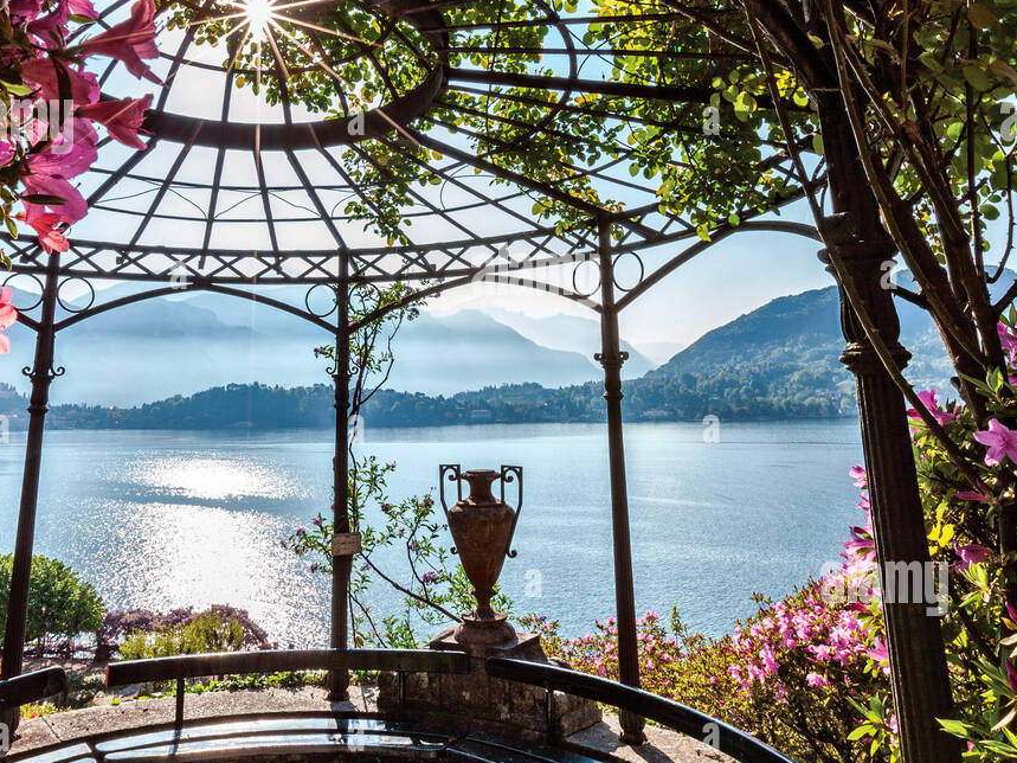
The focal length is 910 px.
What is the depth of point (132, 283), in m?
4.782
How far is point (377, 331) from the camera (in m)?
5.153
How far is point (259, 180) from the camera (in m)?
4.722
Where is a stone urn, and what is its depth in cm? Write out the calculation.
Location: (483, 544)
Endpoints: (480, 470), (484, 645)
Span in the image = sqrt((484 - 480)^2 + (645 - 470)^2) = 175 px
Actual span ≈ 80.2 cm
Depth = focal length * actual span / span in the image = 910 * 80.2 / 175 = 417.0 cm
